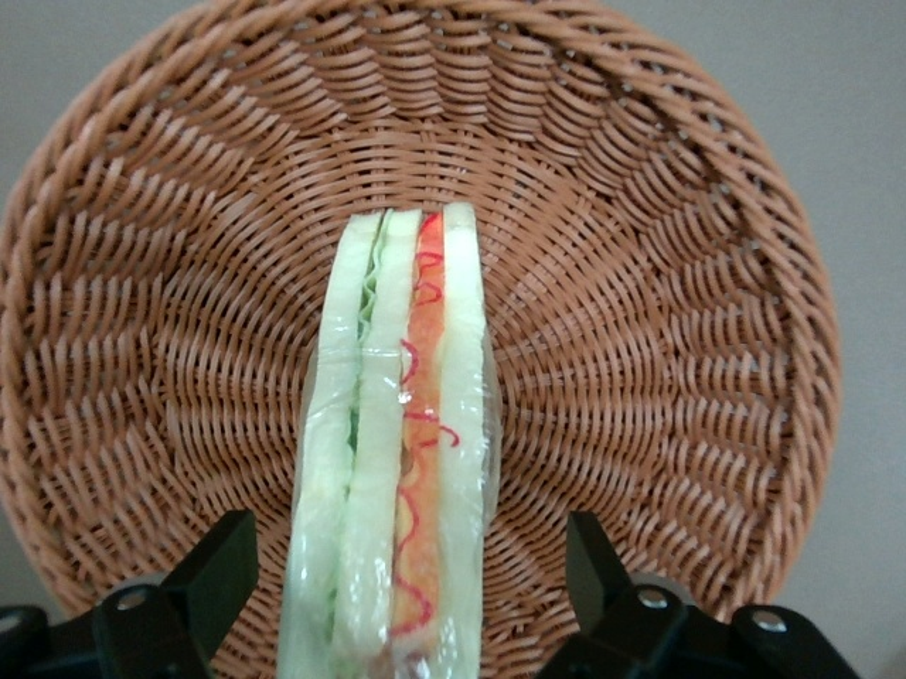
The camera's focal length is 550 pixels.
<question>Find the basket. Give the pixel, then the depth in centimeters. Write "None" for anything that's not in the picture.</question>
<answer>(x=680, y=283), 21.1cm</answer>
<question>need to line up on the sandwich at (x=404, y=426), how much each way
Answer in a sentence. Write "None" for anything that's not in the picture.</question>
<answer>The offset is 0.2cm left and 3.4cm up.</answer>
